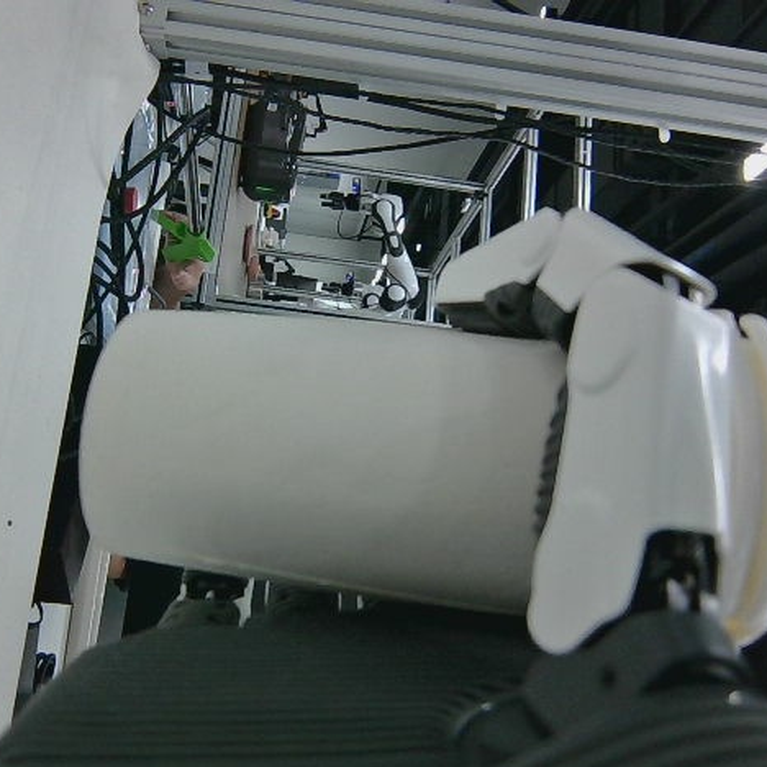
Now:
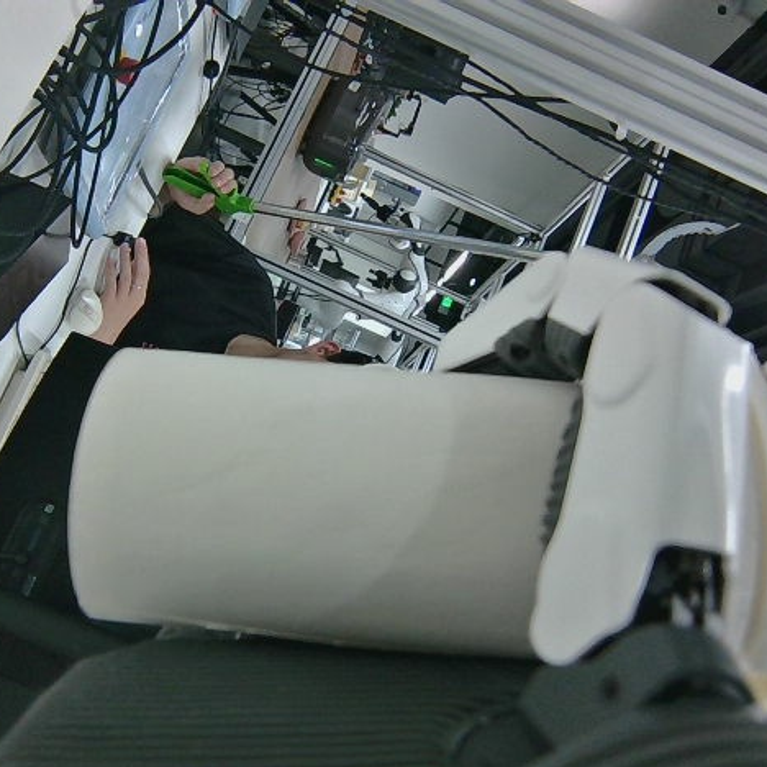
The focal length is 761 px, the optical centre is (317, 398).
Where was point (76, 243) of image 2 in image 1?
hidden
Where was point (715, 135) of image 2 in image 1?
[759, 114]
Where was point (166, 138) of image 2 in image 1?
[151, 235]
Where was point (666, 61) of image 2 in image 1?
[690, 56]
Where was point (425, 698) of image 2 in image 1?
on the gripper
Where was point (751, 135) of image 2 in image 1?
out of view
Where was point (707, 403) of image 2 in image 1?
moved
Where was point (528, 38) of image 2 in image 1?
[552, 73]
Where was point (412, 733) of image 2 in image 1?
on the gripper
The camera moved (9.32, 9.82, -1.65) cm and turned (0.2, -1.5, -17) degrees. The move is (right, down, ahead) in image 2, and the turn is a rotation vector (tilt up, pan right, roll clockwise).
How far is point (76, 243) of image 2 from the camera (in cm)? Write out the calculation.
Same point in image 1: hidden, so can't triangulate
Depth ≈ 80.3 cm
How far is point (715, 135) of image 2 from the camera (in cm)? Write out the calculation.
Same point in image 1: (759, 114)
Lens distortion: small
Corrected for the turn = (759, 114) rotated by (-0.2, 1.5, 17) degrees = (850, 259)
Disparity in x = 850 − 715 = 135 px
Pixels from centre = 850 − 317 = 533 px
Depth = (focal length × move right − pixels from centre × move ahead) / disparity = (761 × 9.32 − 533 × (-1.65)) / 135 = (7092.52 − (-879.45)) / 135 = 7971.97 / 135 = 59.1 cm
